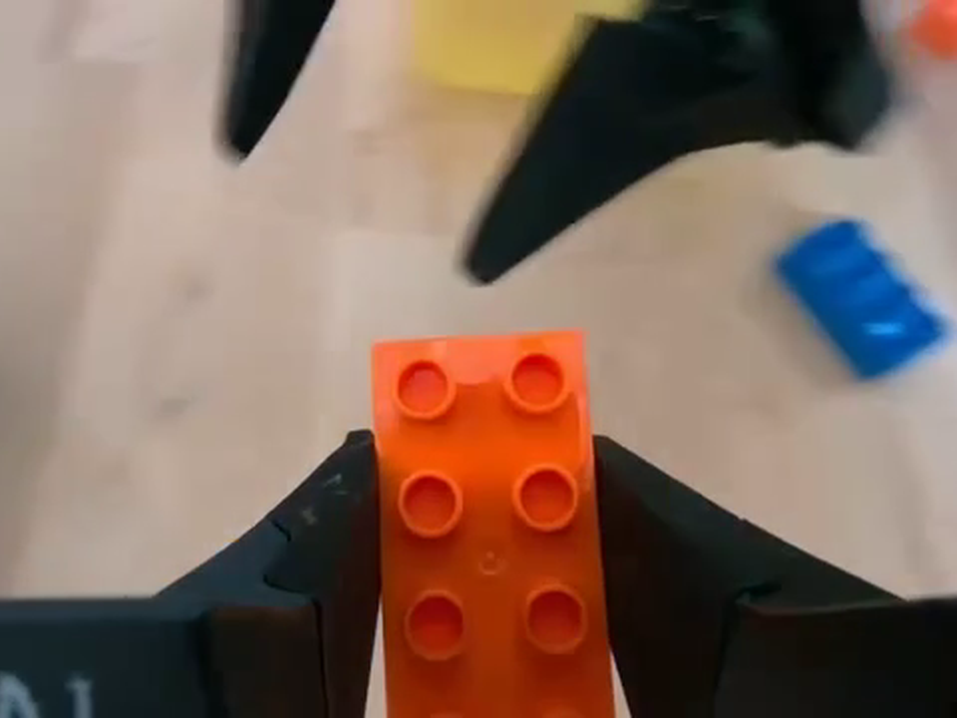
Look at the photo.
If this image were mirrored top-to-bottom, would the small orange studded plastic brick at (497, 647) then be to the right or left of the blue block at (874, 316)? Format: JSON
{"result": "left"}
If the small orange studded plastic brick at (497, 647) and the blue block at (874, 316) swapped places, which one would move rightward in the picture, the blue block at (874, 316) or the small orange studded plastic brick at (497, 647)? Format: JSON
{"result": "the small orange studded plastic brick"}
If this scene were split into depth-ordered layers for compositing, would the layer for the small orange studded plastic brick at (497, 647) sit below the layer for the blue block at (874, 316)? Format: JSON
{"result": "no"}
